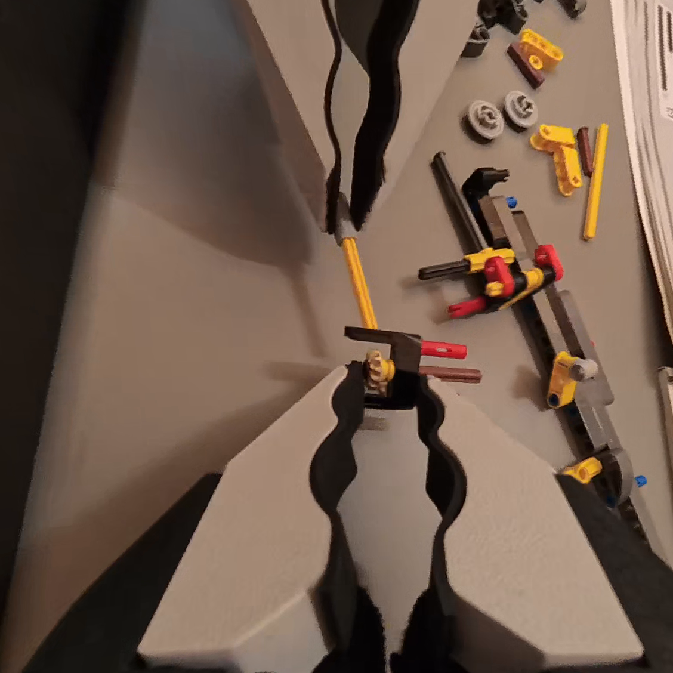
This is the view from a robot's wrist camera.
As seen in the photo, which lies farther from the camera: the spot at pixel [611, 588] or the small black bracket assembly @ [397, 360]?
small black bracket assembly @ [397, 360]
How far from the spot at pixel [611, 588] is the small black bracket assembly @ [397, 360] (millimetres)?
91
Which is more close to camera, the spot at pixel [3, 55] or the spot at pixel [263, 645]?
spot at pixel [263, 645]
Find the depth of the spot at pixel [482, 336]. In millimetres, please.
199
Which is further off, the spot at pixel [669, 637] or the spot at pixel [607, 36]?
spot at pixel [607, 36]
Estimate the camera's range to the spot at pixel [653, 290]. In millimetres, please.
237
